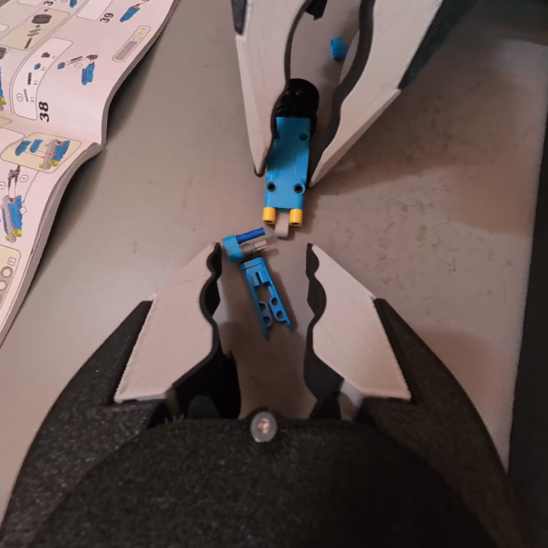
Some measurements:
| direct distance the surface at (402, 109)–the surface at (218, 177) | 14.3 cm |
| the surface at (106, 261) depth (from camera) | 15.3 cm |
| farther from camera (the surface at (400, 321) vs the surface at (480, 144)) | the surface at (480, 144) |
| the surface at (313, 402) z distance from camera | 13.9 cm |
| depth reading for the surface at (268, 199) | 14.3 cm |
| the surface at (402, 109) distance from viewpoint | 17.9 cm |
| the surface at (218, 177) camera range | 16.6 cm |
